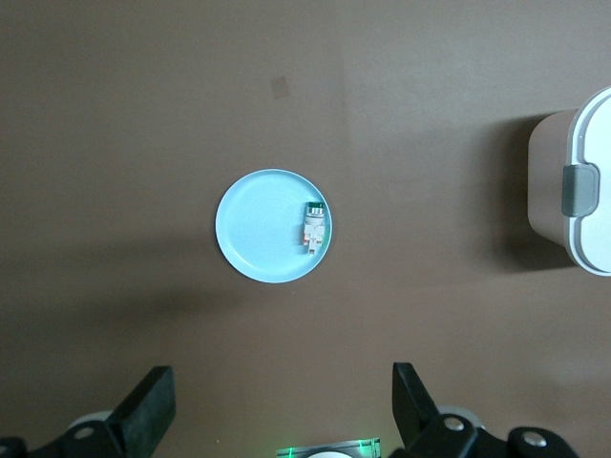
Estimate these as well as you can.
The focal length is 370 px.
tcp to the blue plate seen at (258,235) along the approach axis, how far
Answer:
Around 43.9 cm forward.
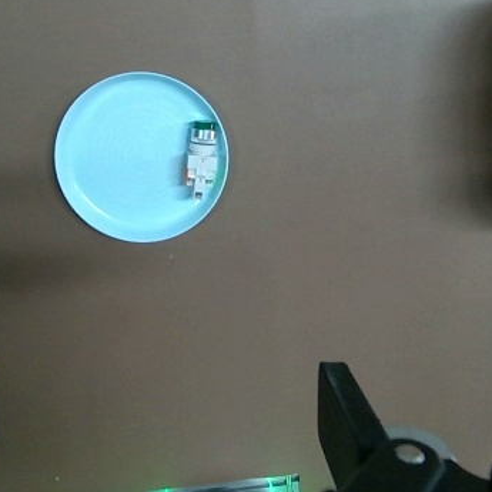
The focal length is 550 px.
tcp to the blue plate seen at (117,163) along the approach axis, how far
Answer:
Around 43.7 cm forward.
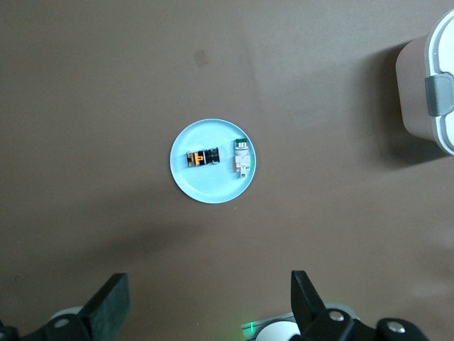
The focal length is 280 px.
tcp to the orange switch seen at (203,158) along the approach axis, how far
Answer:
Around 41.7 cm forward.
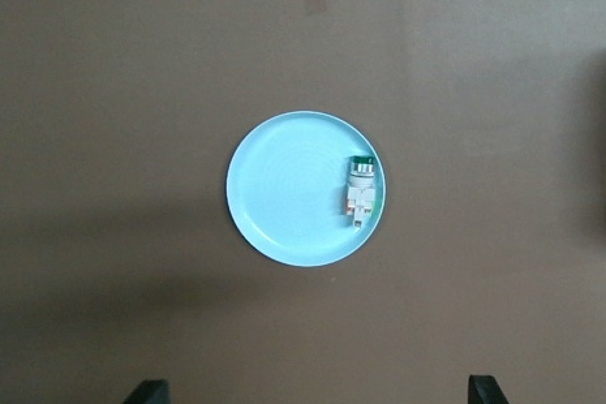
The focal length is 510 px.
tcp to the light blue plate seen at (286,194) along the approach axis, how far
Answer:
Around 43.8 cm forward.
